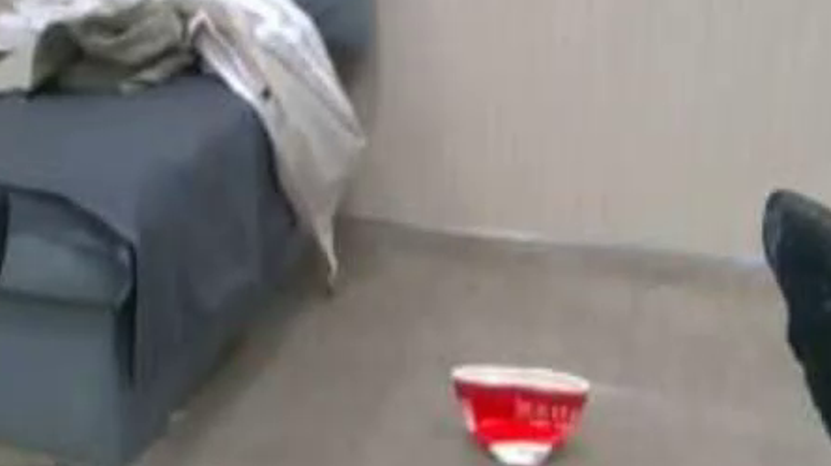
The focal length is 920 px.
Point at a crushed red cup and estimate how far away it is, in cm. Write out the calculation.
Location: (523, 410)
Edges: (464, 414), (574, 421)
Size in pixels = sqrt((574 - 464)^2 + (421 - 414)^2) = 110 px
Physical size ≈ 12.7 cm
Depth = focal length * physical size / size in pixels = 920 * 12.7 / 110 = 106.2 cm
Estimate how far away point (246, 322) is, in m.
1.383
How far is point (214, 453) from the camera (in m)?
1.134
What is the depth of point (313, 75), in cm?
140.8
